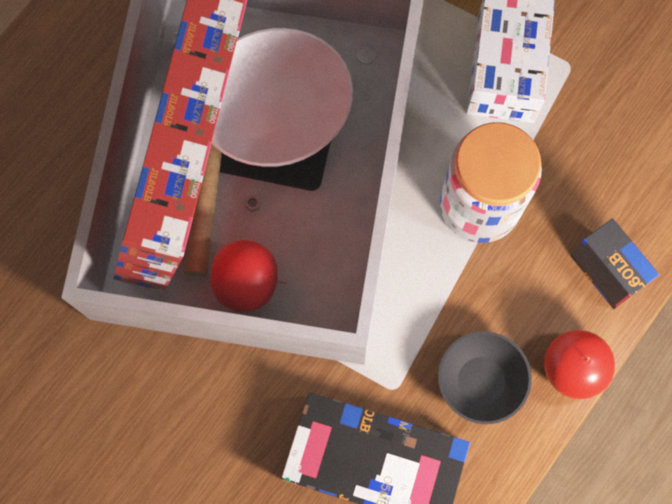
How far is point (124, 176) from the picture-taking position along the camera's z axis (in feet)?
3.779

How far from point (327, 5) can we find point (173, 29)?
7.16 inches

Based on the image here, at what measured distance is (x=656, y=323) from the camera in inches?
80.49

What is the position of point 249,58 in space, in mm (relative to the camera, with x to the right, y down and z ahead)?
(-97, -216, 1193)

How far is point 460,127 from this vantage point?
3.941ft

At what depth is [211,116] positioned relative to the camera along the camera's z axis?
0.945 m

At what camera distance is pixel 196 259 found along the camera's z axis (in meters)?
1.139

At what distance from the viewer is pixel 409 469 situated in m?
1.073

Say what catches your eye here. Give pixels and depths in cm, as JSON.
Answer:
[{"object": "nut", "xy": [250, 199], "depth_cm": 117.5}, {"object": "box", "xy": [372, 456], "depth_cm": 107.6}]

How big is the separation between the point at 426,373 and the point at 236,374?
202 mm

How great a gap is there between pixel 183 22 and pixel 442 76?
366mm

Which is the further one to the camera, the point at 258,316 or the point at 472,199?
the point at 258,316

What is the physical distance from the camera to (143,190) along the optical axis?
0.917 m

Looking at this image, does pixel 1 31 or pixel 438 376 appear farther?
pixel 1 31

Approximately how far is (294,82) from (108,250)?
27.8 cm

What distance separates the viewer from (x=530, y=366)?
1136 mm

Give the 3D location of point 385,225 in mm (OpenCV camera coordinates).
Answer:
(49, -27, 1051)
